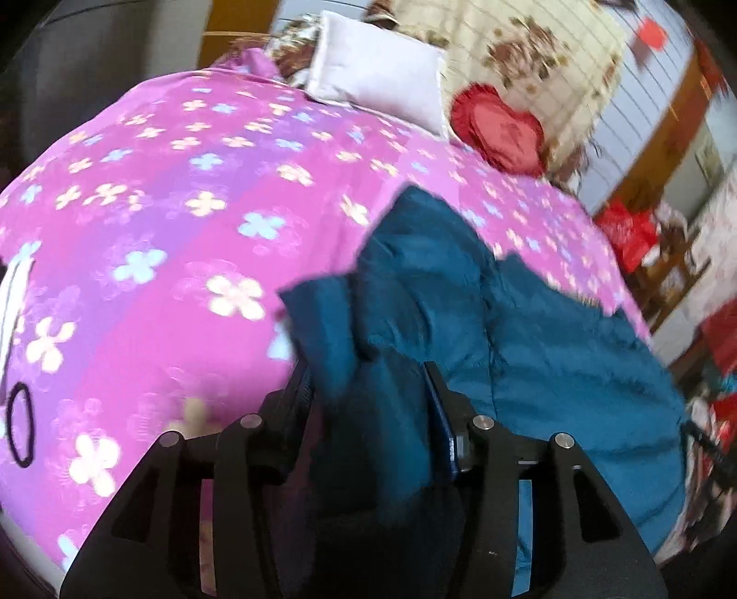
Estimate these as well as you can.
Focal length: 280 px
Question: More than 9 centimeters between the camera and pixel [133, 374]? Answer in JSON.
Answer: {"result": true}

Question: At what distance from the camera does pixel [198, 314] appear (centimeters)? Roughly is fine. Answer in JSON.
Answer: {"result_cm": 16}

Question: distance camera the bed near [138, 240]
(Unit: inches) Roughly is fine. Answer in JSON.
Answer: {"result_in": 7}

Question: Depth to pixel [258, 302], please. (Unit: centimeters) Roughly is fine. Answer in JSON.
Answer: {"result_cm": 18}

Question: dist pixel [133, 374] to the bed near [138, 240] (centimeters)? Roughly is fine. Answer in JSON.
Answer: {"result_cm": 11}

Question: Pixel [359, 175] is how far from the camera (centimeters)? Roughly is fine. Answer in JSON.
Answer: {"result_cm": 34}

